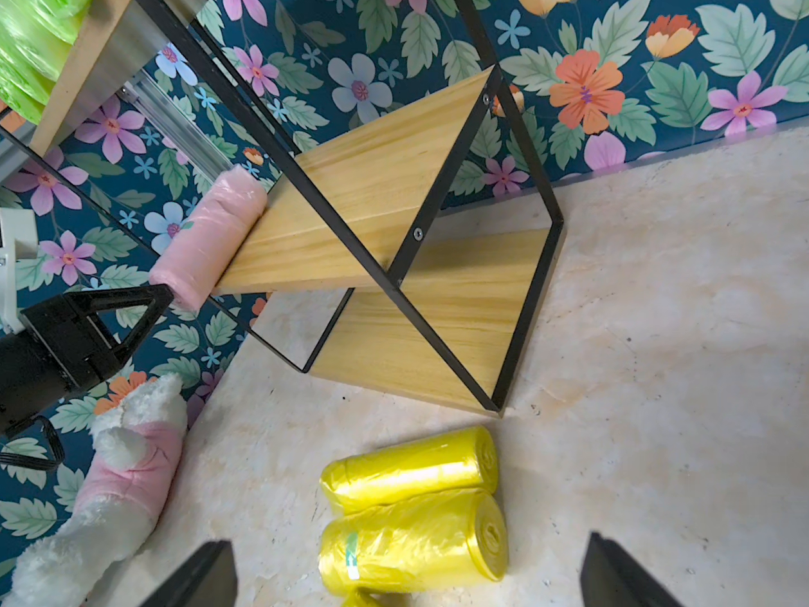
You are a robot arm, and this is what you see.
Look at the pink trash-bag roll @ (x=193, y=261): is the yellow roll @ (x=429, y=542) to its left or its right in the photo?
right
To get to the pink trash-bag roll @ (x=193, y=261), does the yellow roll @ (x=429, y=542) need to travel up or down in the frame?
up
